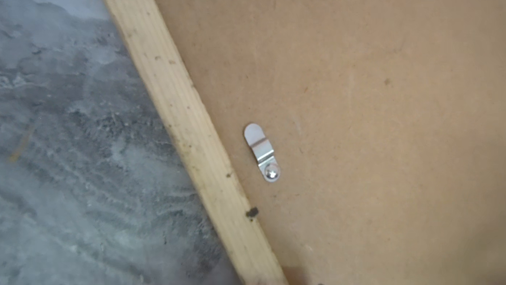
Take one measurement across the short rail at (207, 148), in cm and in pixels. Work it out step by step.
Physical size ≈ 1.4 cm
Edges: (182, 161), (221, 142)
Apparent size = √((221 − 182)² + (161 − 142)²) = 43 px
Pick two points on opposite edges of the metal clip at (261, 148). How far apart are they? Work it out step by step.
Physical size ≈ 2.4 cm
Edges: (249, 124), (276, 180)
Apparent size = √((276 − 249)² + (180 − 124)²) = 62 px
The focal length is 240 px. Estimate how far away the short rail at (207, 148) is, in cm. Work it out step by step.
Depth = focal length × physical size / apparent size = 240 × 1.4 / 43 = 7.8 cm
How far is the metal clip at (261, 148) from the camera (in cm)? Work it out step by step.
Depth = focal length × physical size / apparent size = 240 × 2.4 / 62 = 9.3 cm
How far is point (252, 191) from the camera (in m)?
0.100
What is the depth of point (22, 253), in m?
0.082
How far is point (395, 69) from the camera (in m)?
0.124
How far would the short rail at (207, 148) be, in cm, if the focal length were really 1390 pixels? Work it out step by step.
Depth = focal length × physical size / apparent size = 1390 × 1.4 / 43 = 45.3 cm
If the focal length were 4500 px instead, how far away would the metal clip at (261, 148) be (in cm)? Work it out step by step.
Depth = focal length × physical size / apparent size = 4500 × 2.4 / 62 = 174.2 cm
